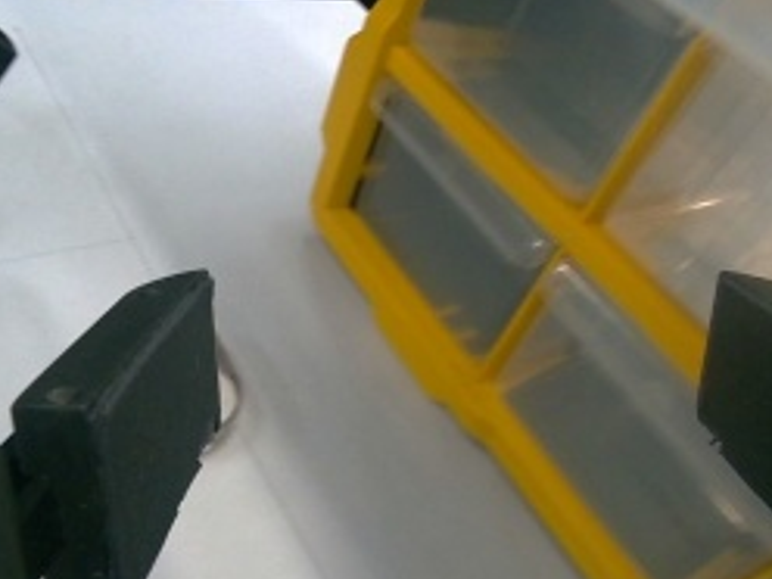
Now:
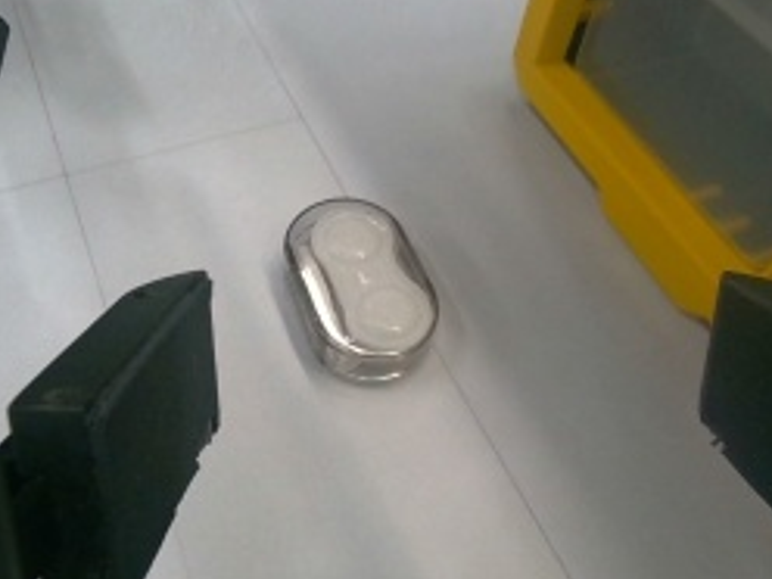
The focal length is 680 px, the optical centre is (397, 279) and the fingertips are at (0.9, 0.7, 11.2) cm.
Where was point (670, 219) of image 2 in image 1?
[422, 330]
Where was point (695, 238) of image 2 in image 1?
[439, 344]
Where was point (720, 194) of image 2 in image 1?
[457, 312]
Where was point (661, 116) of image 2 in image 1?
[415, 253]
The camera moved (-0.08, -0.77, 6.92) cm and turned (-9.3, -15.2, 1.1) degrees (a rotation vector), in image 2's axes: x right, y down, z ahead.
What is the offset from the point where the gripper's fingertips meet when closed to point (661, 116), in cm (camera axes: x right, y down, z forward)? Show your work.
In image 1: (415, 253)
Lens distortion: small
Corrected for the turn = (415, 253) rotated by (9.3, 15.2, -1.1) degrees = (602, 134)
Parallax in x = 602 - 661 = -59 px
Pixels from centre = 602 - 397 = 205 px
Depth = (focal length * move right - pixels from centre * move ahead) / parallax = (680 * (-0.08) - 205 * 6.92) / (-59) = (-54.4 - 1418.6) / (-59) = -1473 / (-59) = 25.0 cm
Right of the camera = (x - centre x) * depth / focal length = (661 - 397) * 25.0 / 680 = 9.7 cm
Down from the camera = (y - centre y) * depth / focal length = (116 - 279) * 25.0 / 680 = -6.0 cm
Offset = (right, down, depth) - fingertips = (9.7, -6.0, 25.0) - (0.9, 0.7, 11.2) = (8.8, -6.7, 13.8) cm
Between the fingers? no
